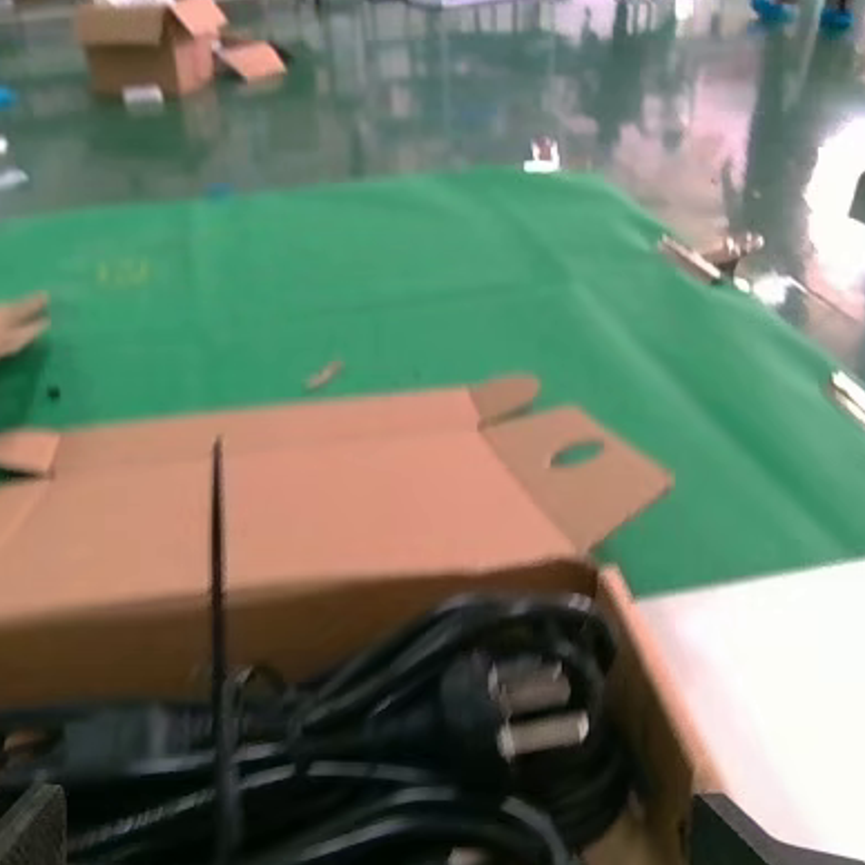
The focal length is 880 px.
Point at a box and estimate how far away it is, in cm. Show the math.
Pixel: (137, 43)
Edges: (85, 53), (216, 42)
Apparent size = √((216 - 85)² + (53 - 42)²) = 131 px
Physical size ≈ 62.2 cm
Depth = focal length × physical size / apparent size = 880 × 62.2 / 131 = 417.8 cm
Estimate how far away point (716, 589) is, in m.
0.361
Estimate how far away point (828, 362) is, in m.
0.519
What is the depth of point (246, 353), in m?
0.576
